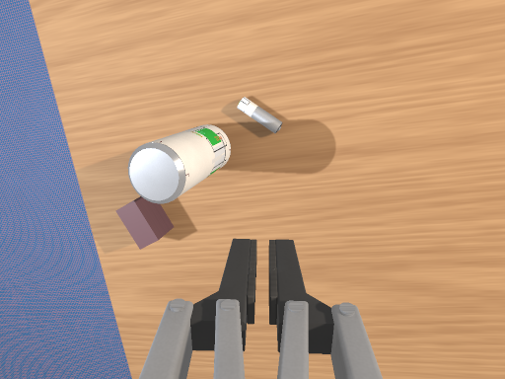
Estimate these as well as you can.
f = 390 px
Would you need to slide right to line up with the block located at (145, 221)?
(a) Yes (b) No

b

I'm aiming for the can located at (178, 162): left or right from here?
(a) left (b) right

a

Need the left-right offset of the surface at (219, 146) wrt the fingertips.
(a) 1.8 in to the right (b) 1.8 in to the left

b

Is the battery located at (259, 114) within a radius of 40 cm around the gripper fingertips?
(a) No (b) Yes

b

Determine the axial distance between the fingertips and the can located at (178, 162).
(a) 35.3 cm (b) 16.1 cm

b

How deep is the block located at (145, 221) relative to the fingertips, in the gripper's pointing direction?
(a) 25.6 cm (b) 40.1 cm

a

